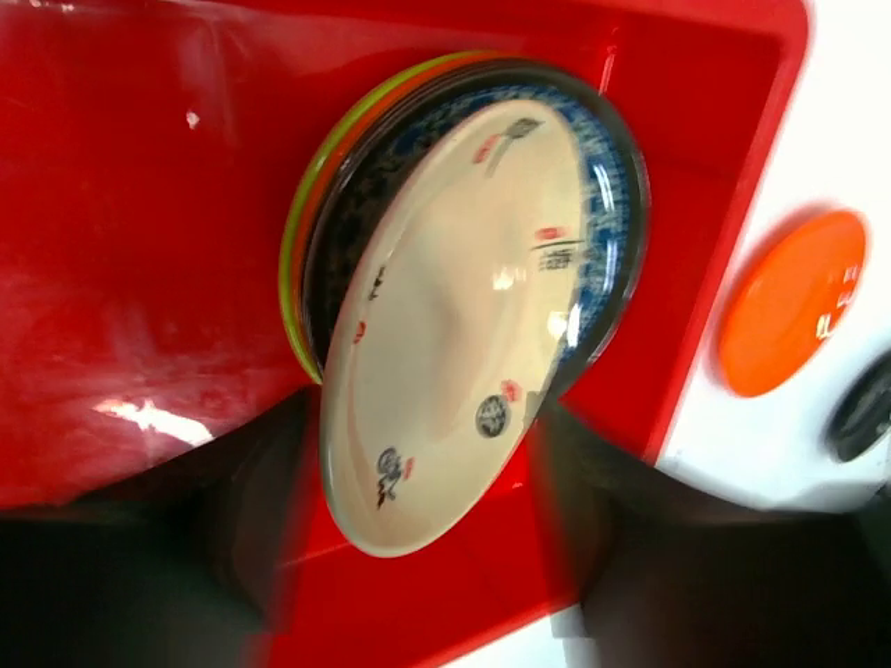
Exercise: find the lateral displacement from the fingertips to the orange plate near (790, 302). 10.4in to the right
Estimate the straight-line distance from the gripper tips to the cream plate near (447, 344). 1.3in
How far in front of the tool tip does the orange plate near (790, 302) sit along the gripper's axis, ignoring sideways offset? 7.9in
